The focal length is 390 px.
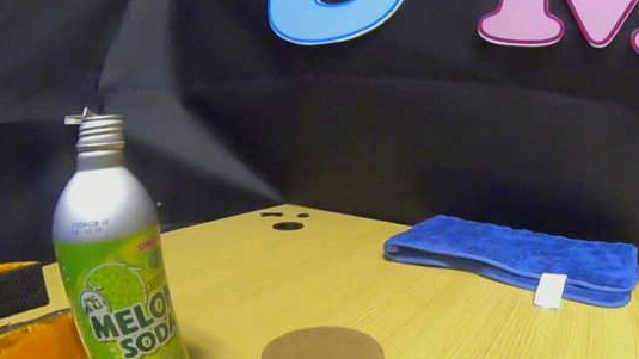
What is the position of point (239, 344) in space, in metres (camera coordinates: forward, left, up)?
(0.314, 0.083, -0.157)

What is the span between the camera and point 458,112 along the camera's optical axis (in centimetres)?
61.1

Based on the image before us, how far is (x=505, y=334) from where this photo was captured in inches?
11.92

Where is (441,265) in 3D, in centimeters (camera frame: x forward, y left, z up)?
(52.1, -17.4, -14.1)

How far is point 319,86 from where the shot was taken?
2.575 ft

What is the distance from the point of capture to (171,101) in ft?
3.493

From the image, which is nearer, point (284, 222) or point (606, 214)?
point (606, 214)

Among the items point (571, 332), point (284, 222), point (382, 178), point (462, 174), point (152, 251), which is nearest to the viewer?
point (152, 251)

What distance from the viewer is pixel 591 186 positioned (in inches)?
19.26

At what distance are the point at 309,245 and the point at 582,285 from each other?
0.437m

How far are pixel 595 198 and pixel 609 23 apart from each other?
32.9 centimetres

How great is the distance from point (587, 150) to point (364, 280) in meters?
0.405

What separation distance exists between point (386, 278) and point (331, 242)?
0.192 metres

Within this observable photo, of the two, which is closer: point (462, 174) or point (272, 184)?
point (462, 174)

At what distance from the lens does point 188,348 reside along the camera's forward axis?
30.4 cm

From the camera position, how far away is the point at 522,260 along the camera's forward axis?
0.465 metres

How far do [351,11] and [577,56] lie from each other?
16.76 inches

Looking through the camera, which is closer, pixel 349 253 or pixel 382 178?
pixel 349 253

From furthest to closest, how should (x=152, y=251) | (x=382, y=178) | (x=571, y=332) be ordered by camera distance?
(x=382, y=178)
(x=571, y=332)
(x=152, y=251)

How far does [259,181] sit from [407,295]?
63.7 centimetres

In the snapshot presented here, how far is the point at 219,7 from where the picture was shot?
93.3 cm

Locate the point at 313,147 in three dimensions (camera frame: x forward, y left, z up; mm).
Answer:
(839, 16, 79)

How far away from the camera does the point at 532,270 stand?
43.4cm
